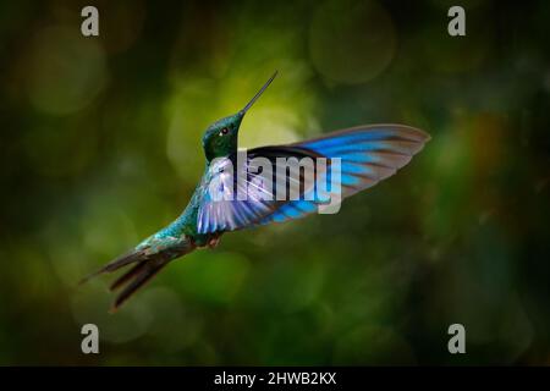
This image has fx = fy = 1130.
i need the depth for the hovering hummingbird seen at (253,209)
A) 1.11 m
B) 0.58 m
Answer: B)
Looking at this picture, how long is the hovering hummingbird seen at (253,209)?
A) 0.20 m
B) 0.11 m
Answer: A)
